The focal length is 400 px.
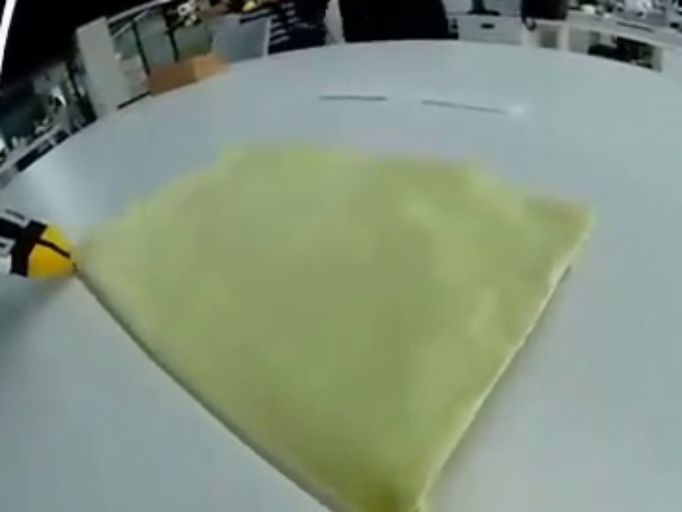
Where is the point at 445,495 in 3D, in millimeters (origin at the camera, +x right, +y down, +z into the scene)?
(34, 79, 114)

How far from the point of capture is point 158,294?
0.246 meters

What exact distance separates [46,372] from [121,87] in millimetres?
5772

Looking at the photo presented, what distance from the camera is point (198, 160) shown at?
46.1 centimetres

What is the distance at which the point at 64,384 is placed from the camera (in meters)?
0.203

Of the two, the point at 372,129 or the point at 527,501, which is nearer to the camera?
the point at 527,501

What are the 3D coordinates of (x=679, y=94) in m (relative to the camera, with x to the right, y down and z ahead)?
(0.529, -0.301, 0.455)

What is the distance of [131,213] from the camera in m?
0.377

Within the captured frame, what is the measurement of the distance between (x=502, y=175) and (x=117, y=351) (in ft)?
0.935

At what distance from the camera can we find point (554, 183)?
10.27 inches

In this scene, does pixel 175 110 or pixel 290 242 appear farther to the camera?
pixel 175 110

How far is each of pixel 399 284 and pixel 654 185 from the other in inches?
8.97

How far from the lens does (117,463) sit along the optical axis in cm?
15.1

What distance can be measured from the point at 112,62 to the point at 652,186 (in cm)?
596.7

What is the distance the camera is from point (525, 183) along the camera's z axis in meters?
0.266

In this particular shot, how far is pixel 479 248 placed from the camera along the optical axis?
207 millimetres

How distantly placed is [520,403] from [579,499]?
45mm

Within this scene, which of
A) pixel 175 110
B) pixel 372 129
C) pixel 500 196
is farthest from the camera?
pixel 175 110

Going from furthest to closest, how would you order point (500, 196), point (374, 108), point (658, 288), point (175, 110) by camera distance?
point (175, 110), point (374, 108), point (500, 196), point (658, 288)

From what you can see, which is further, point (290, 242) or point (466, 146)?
point (466, 146)

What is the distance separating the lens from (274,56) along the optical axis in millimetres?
1308

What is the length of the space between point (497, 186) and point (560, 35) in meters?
2.743

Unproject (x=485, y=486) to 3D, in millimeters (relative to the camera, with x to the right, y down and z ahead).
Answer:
(48, 76, 113)
